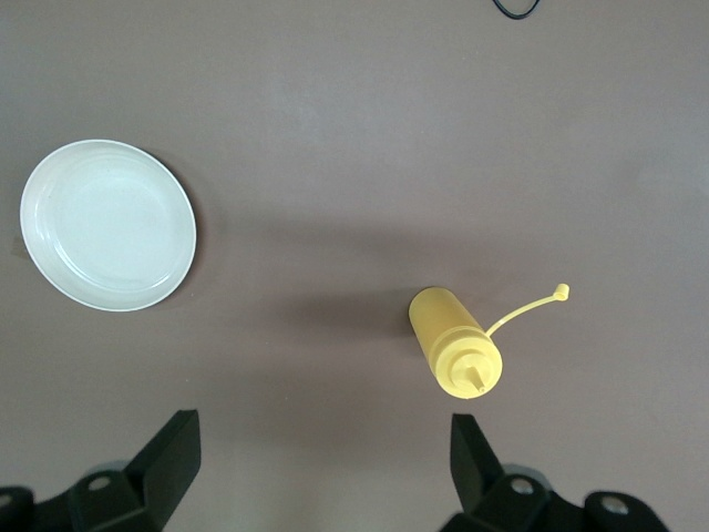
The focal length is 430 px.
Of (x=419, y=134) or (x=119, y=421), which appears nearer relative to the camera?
(x=419, y=134)

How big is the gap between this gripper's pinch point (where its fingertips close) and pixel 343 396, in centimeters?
42.3

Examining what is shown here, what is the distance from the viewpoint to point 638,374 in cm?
57.4

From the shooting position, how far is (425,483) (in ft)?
1.992

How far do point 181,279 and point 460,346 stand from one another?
0.332 metres

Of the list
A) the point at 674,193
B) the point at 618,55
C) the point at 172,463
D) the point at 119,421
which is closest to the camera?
the point at 172,463

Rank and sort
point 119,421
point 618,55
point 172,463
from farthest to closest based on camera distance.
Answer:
point 119,421 → point 618,55 → point 172,463

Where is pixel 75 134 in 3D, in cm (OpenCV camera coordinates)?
(-32.4, -15.3, 48.8)

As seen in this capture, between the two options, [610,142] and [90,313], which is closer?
[610,142]

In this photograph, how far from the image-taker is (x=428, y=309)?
482 mm

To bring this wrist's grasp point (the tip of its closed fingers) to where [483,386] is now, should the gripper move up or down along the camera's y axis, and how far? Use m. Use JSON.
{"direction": "down", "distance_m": 0.046}

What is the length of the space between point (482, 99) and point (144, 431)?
1.991 feet

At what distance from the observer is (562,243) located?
0.530 metres

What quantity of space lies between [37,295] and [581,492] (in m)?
0.787

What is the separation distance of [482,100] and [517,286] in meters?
0.230

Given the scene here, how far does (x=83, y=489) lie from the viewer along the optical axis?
0.339 feet

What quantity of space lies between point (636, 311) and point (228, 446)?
0.573m

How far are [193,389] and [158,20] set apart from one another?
443mm

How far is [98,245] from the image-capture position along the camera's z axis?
1.687 ft

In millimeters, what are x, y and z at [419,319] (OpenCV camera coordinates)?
(69, 58, 480)

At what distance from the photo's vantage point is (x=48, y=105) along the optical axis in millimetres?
481

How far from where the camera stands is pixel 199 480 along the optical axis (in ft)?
1.961

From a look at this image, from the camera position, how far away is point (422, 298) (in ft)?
1.711

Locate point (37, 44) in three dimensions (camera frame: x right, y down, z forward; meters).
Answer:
(-0.351, -0.244, 0.467)

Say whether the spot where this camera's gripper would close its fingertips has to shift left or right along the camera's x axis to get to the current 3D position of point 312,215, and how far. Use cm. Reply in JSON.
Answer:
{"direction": "left", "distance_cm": 4.2}

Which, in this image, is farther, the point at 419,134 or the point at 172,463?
the point at 419,134

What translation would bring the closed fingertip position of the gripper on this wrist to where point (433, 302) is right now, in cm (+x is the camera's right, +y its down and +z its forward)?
(9.8, -2.1, 32.7)
